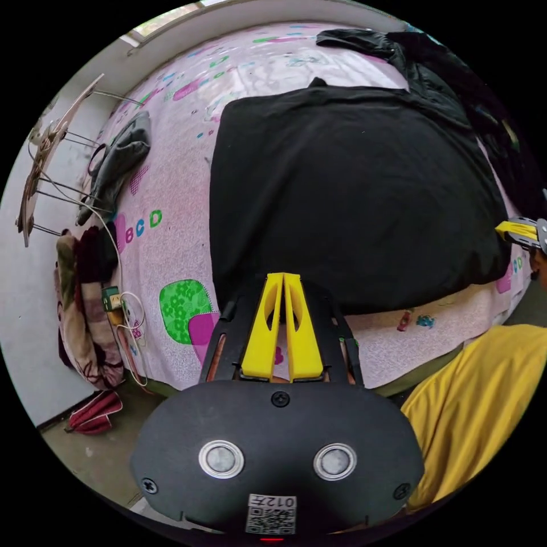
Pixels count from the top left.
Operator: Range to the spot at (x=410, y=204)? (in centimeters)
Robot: About 15 cm from the camera.
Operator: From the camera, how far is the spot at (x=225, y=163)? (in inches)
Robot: About 7 in.
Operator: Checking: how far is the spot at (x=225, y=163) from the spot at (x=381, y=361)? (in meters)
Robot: roughly 0.38 m
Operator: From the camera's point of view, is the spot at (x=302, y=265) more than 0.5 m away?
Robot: no
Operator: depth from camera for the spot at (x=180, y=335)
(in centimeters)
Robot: The depth is 26 cm.
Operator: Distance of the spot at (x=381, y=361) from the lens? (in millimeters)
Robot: Depth: 199 mm.
